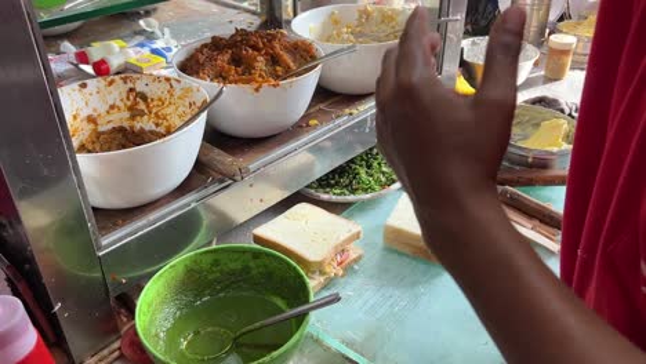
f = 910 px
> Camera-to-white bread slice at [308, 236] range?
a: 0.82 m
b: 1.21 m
b
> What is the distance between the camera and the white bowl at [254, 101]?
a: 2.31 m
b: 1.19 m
b
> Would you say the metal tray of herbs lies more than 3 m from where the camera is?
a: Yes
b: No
b
